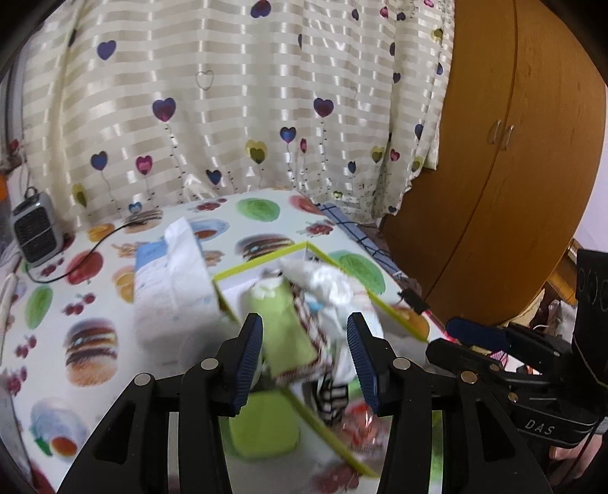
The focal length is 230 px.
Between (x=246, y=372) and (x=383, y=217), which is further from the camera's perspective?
(x=383, y=217)

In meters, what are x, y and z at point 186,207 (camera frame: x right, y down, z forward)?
(-0.249, -0.109, 0.448)

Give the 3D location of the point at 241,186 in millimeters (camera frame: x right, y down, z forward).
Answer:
(-178, -207, 633)

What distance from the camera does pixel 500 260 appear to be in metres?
0.645

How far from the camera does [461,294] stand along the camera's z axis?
83.4cm

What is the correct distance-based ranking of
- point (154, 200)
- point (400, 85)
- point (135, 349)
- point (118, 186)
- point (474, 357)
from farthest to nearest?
point (400, 85)
point (154, 200)
point (118, 186)
point (135, 349)
point (474, 357)

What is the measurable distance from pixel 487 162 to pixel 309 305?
0.857m

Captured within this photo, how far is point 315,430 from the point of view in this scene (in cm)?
17.3

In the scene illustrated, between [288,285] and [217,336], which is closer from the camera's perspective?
[217,336]

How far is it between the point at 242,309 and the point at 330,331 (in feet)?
0.421

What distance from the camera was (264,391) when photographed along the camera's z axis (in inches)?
6.08

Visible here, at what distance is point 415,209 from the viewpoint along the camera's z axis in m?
0.941

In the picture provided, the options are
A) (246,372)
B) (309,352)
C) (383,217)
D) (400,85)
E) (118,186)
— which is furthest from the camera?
(383,217)

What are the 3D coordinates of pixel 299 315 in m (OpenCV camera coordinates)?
(-0.003, 0.049, 0.195)

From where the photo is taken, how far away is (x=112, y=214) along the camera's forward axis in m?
0.436

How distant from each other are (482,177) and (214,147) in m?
0.893

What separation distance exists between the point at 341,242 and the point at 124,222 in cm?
45.0

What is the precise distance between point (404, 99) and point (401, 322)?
809 mm

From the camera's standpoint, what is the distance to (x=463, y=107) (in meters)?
0.591

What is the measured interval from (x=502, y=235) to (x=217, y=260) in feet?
2.957

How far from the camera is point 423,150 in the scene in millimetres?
767

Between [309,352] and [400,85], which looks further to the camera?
[400,85]

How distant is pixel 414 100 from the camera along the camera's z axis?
64.0 cm
